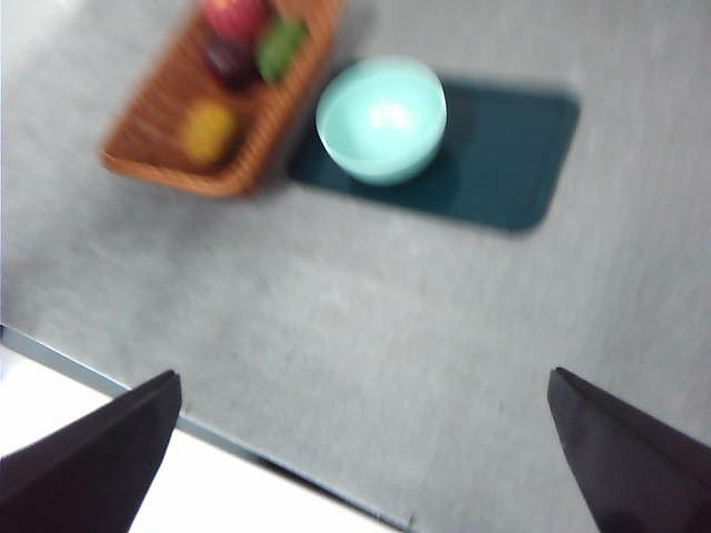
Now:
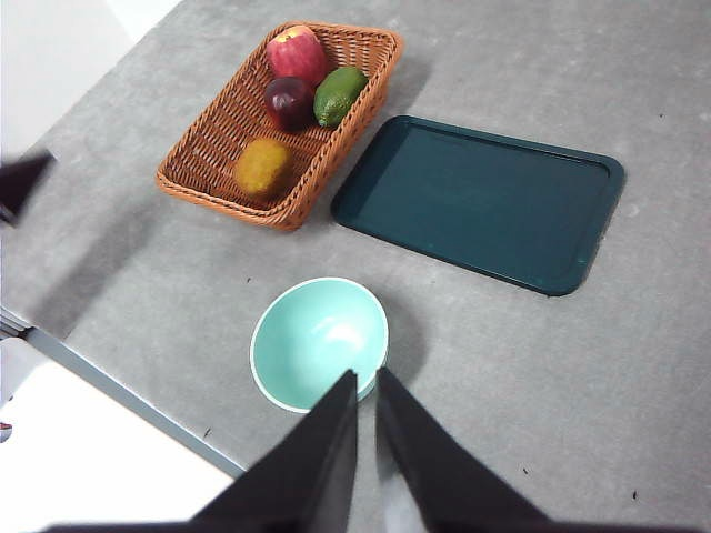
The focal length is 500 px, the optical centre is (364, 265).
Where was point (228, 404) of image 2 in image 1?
[204, 379]
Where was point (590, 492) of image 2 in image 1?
hidden
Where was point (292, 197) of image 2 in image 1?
[244, 159]
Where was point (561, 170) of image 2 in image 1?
[517, 107]
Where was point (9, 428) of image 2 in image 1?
out of view
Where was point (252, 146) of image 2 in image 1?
[197, 111]
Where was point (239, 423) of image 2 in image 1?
[218, 396]
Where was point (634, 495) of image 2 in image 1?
hidden
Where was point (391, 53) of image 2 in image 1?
[333, 1]
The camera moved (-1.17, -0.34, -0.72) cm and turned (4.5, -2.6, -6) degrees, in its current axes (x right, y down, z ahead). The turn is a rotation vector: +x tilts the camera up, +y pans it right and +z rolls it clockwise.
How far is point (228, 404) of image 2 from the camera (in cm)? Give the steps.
Same point in image 1: (204, 379)
Lens distortion: small
Without the rotation = (204, 379) rotated by (-4.5, 2.6, 6) degrees = (213, 403)
Parallax in x = 213 - 228 = -15 px
Pixels from centre = 213 - 364 = -151 px
Depth = (focal length * move right - pixels from centre * move ahead) / parallax = (500 * (-1.17) - (-151) * (-0.72)) / (-15) = (-585 - 108.72) / (-15) = -693.72 / (-15) = 46.2 cm
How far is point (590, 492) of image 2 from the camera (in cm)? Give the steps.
Same point in image 1: hidden, so can't triangulate
Depth ~ 36.1 cm
